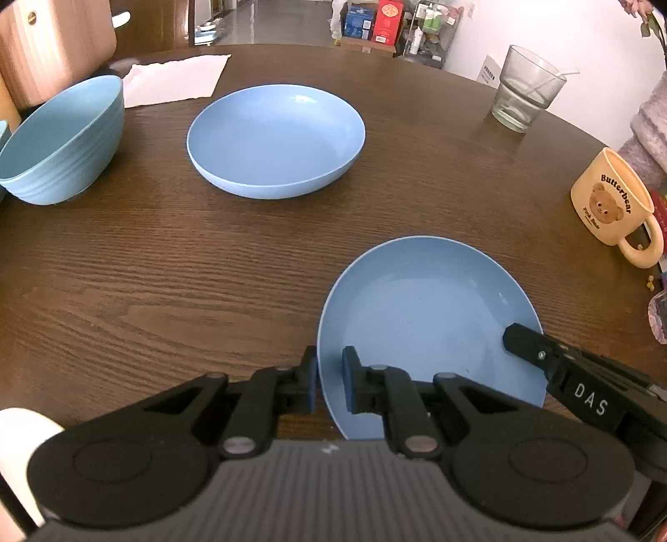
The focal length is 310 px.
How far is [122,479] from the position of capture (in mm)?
40

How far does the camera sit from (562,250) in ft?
0.81

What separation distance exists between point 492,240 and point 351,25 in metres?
1.73

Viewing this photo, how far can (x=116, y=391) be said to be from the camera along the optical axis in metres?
0.15

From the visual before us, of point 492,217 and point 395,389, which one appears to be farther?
point 492,217

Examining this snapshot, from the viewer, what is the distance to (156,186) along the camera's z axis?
0.23 meters

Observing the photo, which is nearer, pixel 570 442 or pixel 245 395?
pixel 570 442

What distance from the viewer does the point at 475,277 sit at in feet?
0.64

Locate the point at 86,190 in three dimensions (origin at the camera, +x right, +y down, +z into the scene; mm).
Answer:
(-233, -83, 220)

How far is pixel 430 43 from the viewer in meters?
1.46

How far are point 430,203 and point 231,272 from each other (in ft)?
0.55

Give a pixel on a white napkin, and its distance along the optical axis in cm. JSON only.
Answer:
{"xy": [175, 79], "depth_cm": 31.8}

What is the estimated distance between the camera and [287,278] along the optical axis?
0.662 feet

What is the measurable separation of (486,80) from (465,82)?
91.6 cm

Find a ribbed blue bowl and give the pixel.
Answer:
(63, 142)

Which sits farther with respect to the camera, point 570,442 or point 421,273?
point 421,273

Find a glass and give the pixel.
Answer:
(525, 88)

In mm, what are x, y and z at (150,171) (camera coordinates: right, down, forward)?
(-163, -97, 236)

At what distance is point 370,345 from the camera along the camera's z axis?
6.88 inches

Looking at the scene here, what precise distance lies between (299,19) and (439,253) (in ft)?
12.15

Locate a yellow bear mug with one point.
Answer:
[613, 204]
